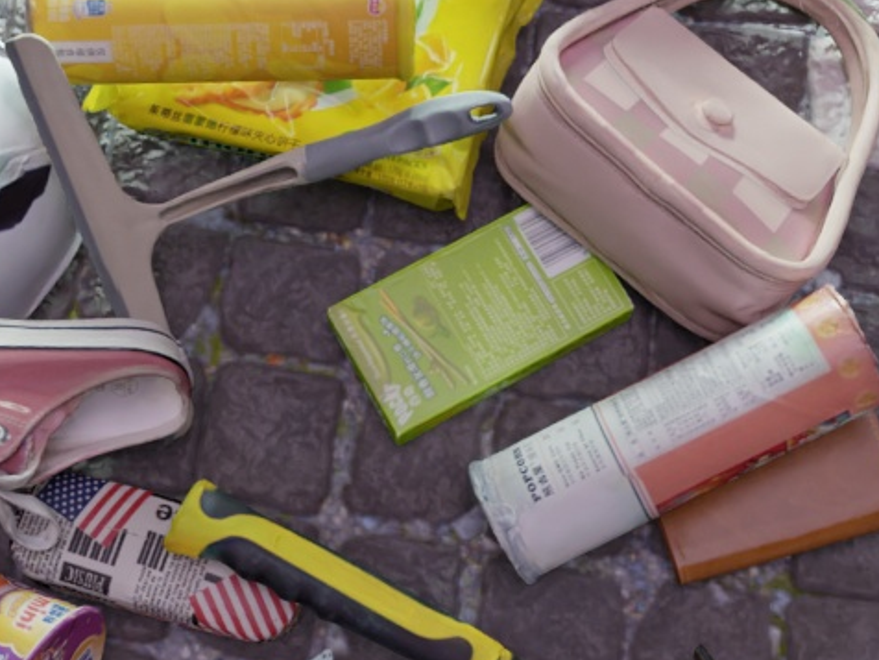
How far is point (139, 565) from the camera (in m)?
0.89
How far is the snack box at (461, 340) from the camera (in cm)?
97.0
